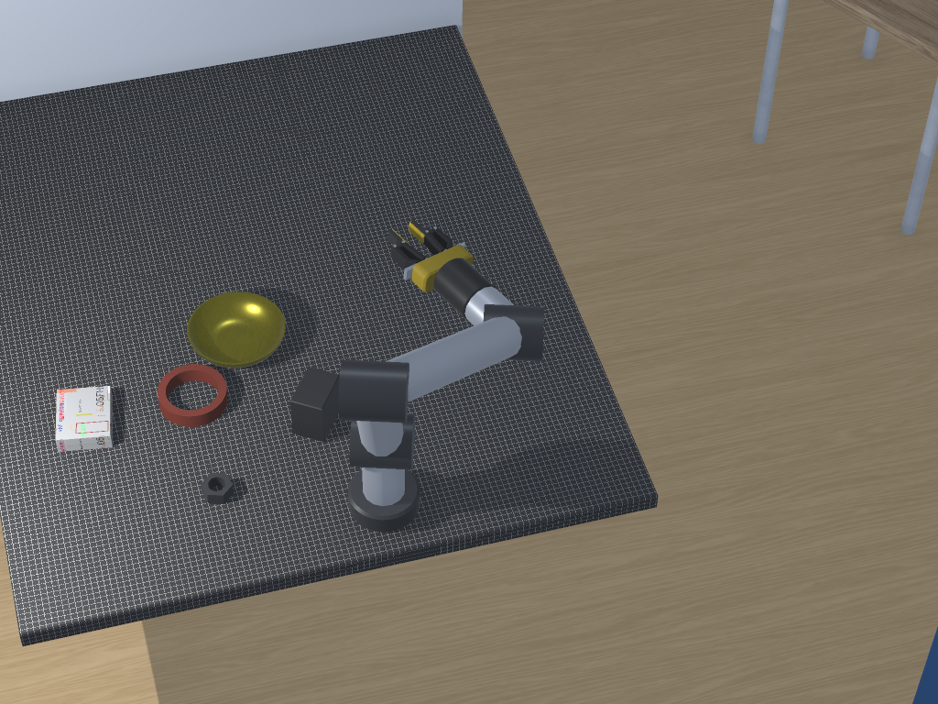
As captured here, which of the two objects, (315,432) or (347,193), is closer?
(315,432)

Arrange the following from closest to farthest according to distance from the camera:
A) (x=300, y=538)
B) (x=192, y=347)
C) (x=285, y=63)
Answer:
(x=300, y=538) → (x=192, y=347) → (x=285, y=63)

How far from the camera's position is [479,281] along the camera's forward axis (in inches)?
112.31

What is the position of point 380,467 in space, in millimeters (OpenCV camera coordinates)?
(-118, 154, 2751)

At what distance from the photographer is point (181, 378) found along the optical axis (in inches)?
118.27

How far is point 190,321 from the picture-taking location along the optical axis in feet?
9.995

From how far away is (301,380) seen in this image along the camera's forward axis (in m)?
2.922

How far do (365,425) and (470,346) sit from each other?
187 mm

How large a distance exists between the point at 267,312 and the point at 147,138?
458 millimetres

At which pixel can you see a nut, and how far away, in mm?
(215, 482), 2881 mm

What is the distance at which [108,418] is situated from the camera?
2931 millimetres

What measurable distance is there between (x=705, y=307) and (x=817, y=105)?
0.650 m

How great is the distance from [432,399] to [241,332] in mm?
313

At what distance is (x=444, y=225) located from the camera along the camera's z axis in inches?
127.48

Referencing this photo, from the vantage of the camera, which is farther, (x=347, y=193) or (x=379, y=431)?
(x=347, y=193)

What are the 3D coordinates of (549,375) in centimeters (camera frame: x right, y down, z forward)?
(11.8, 3.4, 303.4)

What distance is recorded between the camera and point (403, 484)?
9.256 feet

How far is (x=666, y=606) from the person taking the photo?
3511 millimetres

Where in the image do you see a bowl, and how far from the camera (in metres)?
(236,329), 3.079 metres
